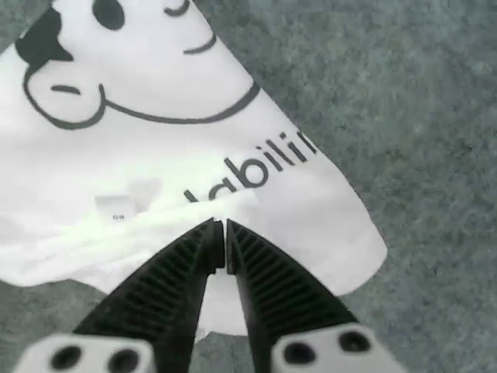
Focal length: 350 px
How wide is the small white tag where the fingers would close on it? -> roughly 1.7 cm
